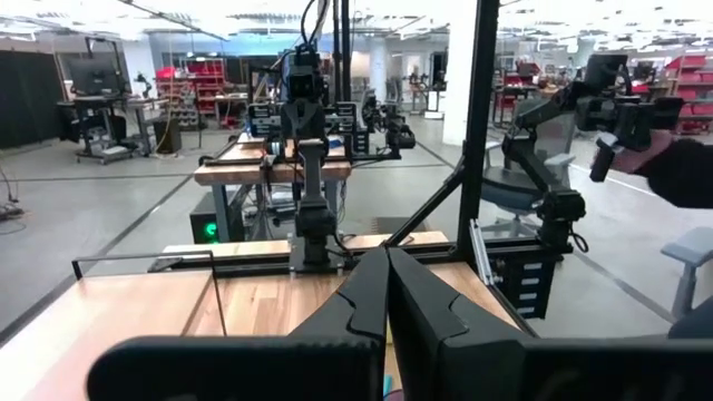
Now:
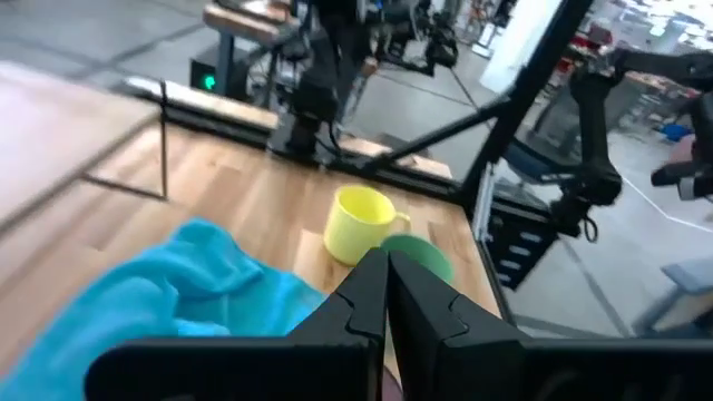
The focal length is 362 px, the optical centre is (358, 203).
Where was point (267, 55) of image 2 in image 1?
[253, 187]
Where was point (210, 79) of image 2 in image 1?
[211, 226]
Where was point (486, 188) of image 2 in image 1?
[477, 240]
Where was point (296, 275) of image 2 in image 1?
hidden
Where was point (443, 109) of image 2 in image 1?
[422, 177]
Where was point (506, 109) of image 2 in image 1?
[465, 174]
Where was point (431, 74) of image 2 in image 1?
[398, 157]
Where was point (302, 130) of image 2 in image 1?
[313, 247]
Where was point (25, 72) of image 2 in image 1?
[111, 279]
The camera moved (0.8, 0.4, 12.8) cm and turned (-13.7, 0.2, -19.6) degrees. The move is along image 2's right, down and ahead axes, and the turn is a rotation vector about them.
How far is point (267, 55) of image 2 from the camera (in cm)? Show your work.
Same point in image 1: (253, 187)
Lens distortion: small
Without the rotation = (253, 187) rotated by (13.7, -0.2, 19.6) degrees = (273, 62)
Disparity in y = 62 − 55 = 7 px, too small to triangulate
Depth ≈ 242.2 cm
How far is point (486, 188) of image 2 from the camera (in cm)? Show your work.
Same point in image 1: (477, 240)
Lens distortion: small
Without the rotation = (477, 240) rotated by (13.7, -0.2, 19.6) degrees = (470, 192)
Disparity in x = 470 − 486 = -16 px
Pixels from centre = 470 − 358 = 112 px
Depth = (focal length × move right − pixels from centre × move ahead) ÷ disparity = (362 × 0.8 − 112 × 12.8) ÷ (-16) = (289.6 − 1433.6) ÷ (-16) = -1144 ÷ (-16) = 71.5 cm
